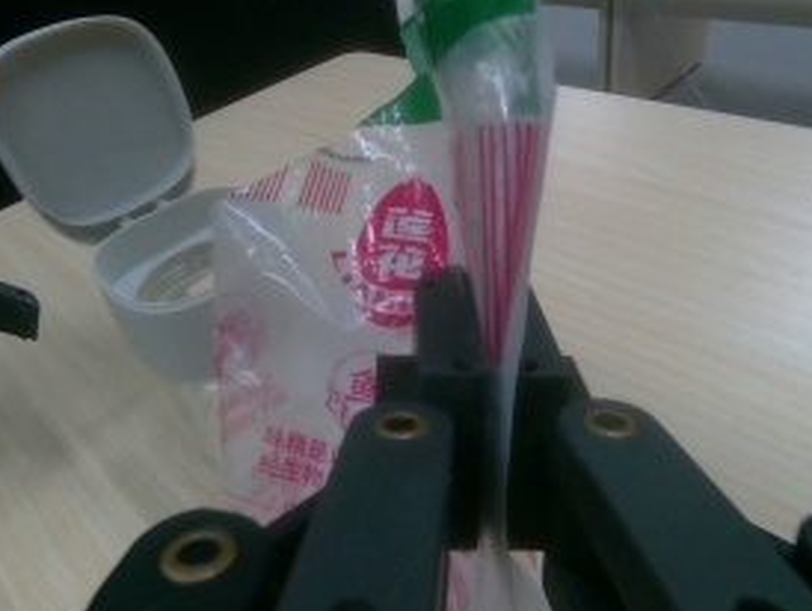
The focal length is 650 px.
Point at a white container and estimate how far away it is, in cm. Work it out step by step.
Pixel: (81, 102)
Edges: (42, 28), (212, 368)
Apparent span = sqrt((212 - 42)**2 + (368 - 28)**2) = 380 px
Real span ~ 13.8 cm
Depth = focal length * real span / apparent span = 650 * 13.8 / 380 = 23.6 cm
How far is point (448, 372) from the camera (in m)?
0.079
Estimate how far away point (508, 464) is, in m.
0.078
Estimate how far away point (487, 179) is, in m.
0.095
